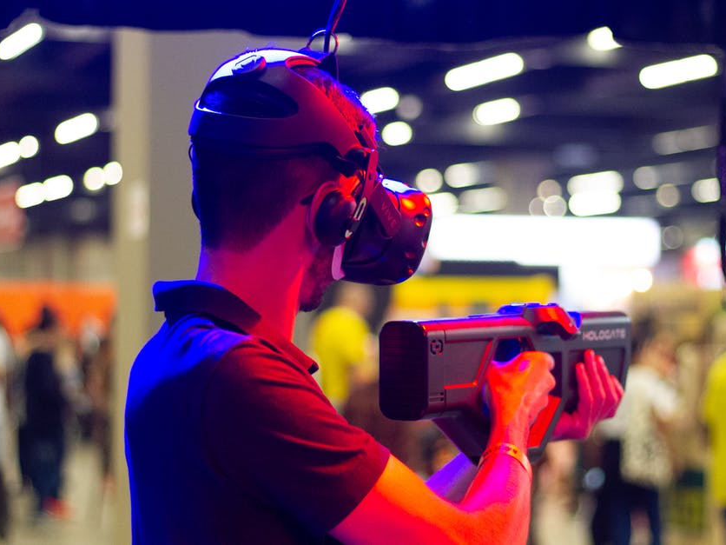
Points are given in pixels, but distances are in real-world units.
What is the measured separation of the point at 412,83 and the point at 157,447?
12.1 metres

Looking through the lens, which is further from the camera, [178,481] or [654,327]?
[654,327]

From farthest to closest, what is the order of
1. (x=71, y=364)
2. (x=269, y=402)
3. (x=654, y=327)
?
(x=71, y=364), (x=654, y=327), (x=269, y=402)

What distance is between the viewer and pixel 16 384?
13195mm

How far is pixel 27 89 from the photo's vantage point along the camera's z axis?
13.1 metres

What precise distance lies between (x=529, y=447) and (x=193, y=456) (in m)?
0.39

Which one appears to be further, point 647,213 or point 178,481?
point 647,213

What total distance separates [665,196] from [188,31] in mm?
24996

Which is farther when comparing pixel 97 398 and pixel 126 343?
pixel 97 398

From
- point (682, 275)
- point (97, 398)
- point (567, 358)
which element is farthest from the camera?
point (682, 275)

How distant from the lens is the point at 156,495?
1148 millimetres

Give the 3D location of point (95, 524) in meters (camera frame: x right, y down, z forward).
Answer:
(-2.17, 2.04, 9.19)

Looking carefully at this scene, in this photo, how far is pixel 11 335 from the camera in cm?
1832

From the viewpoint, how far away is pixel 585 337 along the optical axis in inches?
53.4

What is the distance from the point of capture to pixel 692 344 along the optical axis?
27.2 ft

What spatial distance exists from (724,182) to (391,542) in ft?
3.77

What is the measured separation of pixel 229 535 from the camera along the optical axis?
109cm

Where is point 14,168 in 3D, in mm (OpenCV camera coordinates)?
(-6413, -1917, 20899)

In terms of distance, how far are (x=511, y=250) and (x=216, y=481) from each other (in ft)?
48.3

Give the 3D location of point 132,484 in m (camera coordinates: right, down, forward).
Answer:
(-0.25, 0.23, 1.21)

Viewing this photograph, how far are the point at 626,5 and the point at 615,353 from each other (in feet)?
4.05

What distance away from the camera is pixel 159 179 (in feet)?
13.1

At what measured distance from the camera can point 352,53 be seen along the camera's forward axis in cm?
989
